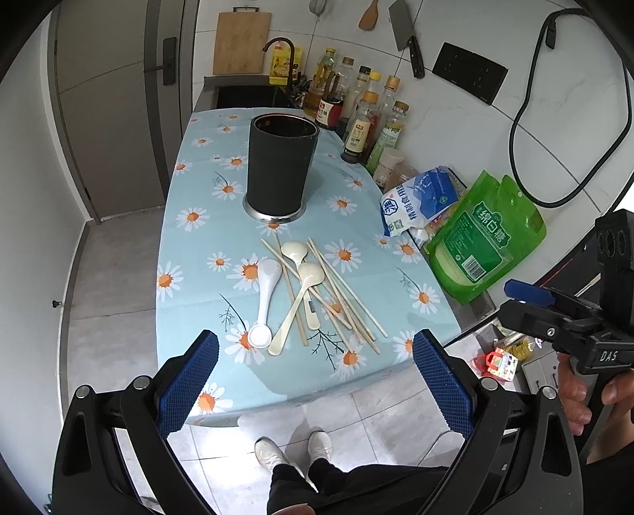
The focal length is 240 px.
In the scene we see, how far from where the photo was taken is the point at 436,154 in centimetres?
45.0

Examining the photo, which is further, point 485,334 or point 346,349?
point 485,334

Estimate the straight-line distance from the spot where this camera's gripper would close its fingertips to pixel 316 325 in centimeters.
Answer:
20.0

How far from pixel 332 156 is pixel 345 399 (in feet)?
3.455

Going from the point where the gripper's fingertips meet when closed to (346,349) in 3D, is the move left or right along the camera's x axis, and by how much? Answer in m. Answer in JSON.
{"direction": "right", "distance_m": 0.038}

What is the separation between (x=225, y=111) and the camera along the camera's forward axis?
695 millimetres

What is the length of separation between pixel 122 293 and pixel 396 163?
58.92 inches

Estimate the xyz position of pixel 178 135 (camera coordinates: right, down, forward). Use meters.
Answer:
(-0.820, -0.756, 1.113)

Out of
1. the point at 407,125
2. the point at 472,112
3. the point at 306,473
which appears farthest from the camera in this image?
the point at 306,473

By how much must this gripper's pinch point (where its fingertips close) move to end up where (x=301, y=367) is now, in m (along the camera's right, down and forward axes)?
(-0.021, 0.094, 0.160)

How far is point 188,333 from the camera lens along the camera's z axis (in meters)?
0.280

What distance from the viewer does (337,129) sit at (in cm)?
68.9

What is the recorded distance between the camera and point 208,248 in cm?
36.2

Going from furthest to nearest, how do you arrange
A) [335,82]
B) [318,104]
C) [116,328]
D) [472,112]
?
[116,328]
[318,104]
[335,82]
[472,112]

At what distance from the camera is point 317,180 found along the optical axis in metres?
0.525

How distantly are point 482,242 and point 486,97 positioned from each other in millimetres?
273

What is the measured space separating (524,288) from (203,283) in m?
0.401

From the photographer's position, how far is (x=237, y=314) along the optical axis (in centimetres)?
31.2

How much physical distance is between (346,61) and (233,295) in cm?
72.1

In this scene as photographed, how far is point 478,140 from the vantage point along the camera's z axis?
0.341m

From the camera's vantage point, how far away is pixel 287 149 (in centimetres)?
31.5

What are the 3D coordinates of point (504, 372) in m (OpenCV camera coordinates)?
(1.231, 0.712, 1.159)

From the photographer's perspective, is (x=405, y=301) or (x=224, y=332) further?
(x=405, y=301)

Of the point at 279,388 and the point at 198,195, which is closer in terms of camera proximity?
the point at 279,388

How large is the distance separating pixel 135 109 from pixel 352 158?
126.6 cm

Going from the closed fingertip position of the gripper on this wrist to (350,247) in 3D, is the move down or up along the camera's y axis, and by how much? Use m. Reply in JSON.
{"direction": "up", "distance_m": 0.065}

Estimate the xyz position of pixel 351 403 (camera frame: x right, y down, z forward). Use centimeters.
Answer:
(15.9, 67.8, 105.6)
